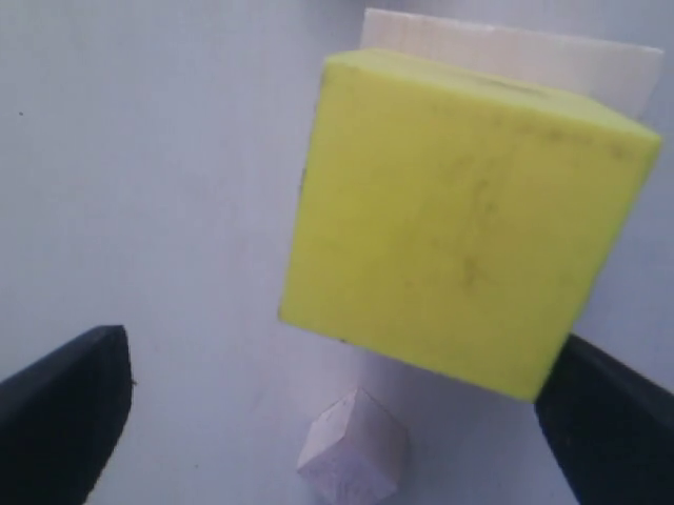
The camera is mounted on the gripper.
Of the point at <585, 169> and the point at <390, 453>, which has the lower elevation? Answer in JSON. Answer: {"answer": "point at <390, 453>"}
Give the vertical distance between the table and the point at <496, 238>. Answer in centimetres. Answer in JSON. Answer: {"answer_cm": 13.8}
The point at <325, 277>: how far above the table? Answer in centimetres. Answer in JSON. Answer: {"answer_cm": 13.8}
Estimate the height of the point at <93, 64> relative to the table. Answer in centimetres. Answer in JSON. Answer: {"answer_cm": 0.0}
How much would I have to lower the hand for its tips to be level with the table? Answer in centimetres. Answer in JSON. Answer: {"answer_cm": 13.6}
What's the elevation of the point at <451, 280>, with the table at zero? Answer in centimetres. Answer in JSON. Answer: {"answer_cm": 13.8}
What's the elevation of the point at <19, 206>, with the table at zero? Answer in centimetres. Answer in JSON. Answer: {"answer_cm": 0.0}
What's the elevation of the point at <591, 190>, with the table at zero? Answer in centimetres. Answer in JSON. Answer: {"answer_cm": 13.8}
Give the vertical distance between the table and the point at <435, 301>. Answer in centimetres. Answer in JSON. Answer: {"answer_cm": 13.8}
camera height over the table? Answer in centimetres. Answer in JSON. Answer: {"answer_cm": 23.5}
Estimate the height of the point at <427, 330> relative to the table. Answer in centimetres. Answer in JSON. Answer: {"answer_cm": 13.8}
